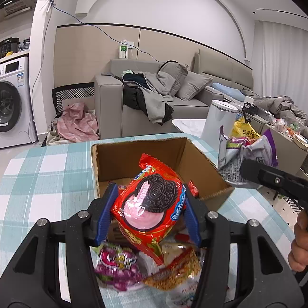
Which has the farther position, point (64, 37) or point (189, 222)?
point (64, 37)

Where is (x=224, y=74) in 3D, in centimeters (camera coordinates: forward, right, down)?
(240.5, 147.2, -160.5)

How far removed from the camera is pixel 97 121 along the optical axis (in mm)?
1570

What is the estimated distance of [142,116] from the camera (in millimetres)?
1397

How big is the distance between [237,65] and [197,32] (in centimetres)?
131.1

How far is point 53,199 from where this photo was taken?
0.288 m

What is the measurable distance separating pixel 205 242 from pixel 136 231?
4.5 centimetres

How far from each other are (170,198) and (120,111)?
4.330 ft

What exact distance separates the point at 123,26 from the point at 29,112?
161.0cm

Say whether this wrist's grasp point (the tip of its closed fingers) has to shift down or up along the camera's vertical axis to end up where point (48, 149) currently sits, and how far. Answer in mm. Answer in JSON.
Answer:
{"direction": "up", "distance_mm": 43}

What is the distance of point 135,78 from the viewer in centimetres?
146.2

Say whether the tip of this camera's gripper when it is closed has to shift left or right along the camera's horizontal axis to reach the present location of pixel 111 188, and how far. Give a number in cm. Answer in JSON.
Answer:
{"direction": "left", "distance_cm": 2.6}

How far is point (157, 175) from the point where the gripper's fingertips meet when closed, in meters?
0.024

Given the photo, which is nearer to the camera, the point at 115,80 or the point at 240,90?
the point at 115,80

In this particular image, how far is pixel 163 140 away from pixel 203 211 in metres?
0.269

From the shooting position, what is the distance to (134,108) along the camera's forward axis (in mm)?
1290

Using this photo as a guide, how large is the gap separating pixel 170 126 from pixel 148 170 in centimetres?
151.6

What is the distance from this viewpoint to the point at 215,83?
2207 millimetres

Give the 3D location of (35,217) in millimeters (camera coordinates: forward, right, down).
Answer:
(230, -271, 153)

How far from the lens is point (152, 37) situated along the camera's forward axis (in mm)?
1624

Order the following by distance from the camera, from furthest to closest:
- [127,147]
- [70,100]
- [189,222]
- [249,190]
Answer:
[70,100], [249,190], [127,147], [189,222]

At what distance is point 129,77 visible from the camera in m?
1.498

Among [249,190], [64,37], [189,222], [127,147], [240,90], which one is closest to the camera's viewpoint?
[189,222]

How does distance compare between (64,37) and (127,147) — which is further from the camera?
(64,37)

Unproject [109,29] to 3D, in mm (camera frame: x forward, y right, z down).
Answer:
(1322, -575, -1639)

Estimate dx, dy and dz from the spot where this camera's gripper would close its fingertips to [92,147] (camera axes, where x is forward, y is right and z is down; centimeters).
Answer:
(15.1, -12.1, -4.4)

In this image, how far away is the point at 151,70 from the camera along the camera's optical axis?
1.843 meters
